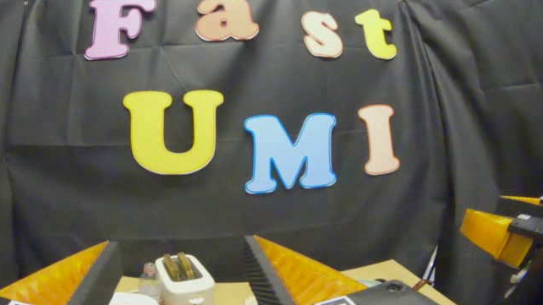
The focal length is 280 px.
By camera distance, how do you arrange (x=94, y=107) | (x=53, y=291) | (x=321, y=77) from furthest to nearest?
(x=321, y=77)
(x=94, y=107)
(x=53, y=291)

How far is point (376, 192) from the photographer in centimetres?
113.2

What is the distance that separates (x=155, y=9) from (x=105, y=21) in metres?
0.232

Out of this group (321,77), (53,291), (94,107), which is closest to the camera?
(53,291)

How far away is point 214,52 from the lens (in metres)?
0.971

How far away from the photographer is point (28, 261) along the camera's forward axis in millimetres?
728

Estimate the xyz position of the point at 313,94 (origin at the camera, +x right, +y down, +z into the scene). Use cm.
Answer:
(17.7, -25.6, 106.1)

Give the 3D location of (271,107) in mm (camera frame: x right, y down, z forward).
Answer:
(5, -190, 1019)

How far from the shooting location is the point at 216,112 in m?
0.972

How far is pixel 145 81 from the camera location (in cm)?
90.8

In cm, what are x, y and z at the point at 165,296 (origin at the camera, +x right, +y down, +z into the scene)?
(-25.0, 46.8, 61.8)

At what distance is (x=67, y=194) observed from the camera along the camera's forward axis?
0.808 metres

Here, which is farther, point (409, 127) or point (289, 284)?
point (409, 127)

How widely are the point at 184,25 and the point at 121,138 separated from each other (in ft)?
1.932

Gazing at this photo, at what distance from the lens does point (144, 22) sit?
91.1cm

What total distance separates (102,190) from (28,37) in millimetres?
905

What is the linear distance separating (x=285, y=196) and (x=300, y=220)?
0.435 ft

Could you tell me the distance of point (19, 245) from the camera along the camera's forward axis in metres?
0.716

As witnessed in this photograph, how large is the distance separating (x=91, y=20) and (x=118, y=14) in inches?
5.17

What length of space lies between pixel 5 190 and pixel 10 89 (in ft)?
1.699

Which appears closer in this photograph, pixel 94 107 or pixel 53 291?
pixel 53 291

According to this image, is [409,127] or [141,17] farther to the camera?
[409,127]

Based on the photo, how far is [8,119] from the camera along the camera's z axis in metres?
0.707
